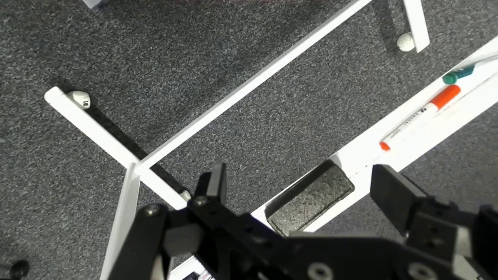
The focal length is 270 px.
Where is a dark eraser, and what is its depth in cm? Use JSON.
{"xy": [311, 200], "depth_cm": 37.0}
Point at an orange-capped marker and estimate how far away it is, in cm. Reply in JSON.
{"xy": [419, 118], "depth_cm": 39.5}
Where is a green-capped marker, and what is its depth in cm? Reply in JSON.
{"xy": [464, 73], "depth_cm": 37.6}
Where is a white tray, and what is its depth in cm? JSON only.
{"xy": [360, 161], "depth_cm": 41.2}
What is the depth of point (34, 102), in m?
0.954
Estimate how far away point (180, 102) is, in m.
1.093
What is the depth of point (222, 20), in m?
1.004
